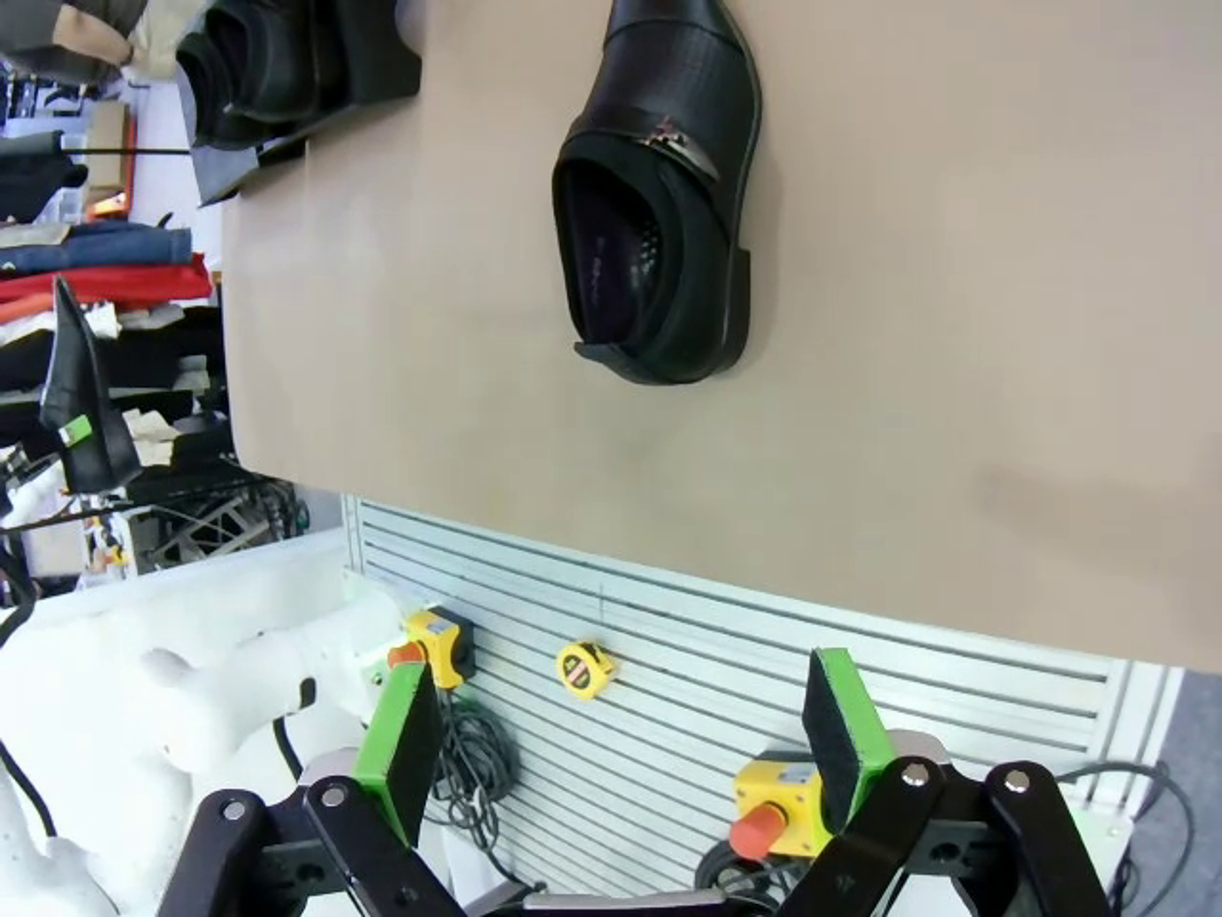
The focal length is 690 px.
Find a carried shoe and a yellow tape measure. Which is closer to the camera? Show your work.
Carried shoe: at (214, 125), depth ≈ 52.3 cm
Yellow tape measure: at (583, 667), depth ≈ 70.1 cm
Compare the depths: 52.3 < 70.1
Closer to the camera: carried shoe
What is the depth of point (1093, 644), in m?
0.288
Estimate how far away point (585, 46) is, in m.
0.422
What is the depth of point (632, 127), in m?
0.315
